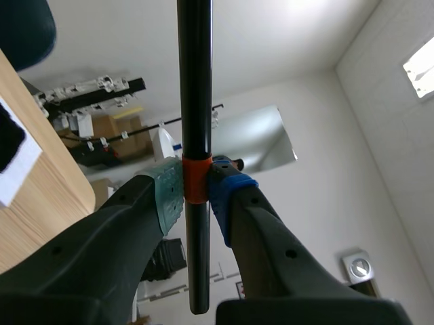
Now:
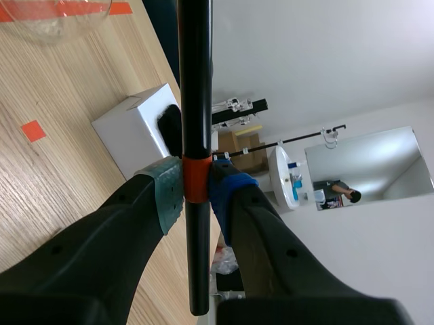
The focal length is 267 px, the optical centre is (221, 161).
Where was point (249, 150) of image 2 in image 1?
[129, 134]
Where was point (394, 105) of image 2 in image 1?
[262, 87]
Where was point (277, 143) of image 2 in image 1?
[158, 125]
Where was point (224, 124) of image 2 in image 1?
[98, 106]
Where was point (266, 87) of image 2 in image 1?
[142, 65]
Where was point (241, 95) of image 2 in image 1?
[113, 72]
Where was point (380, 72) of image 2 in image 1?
[250, 54]
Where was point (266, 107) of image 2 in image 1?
[143, 87]
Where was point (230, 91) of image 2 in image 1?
[99, 67]
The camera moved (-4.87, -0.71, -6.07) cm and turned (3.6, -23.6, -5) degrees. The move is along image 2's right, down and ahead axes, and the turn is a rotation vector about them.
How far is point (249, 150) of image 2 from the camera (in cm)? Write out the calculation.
Match in image 1: (129, 134)
Lens distortion: small
Without the rotation = (129, 134) rotated by (-3.6, 23.6, 5) degrees = (244, 149)
Disparity in x = 244 - 249 = -5 px, too small to triangulate
Estimated depth ~ 200.8 cm
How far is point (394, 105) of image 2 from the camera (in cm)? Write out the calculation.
Match in image 1: (262, 87)
Lens distortion: small
Without the rotation = (262, 87) rotated by (-3.6, 23.6, 5) degrees = (395, 104)
Disparity in x = 395 - 394 = 1 px, too small to triangulate
Estimated depth ~ 244.8 cm
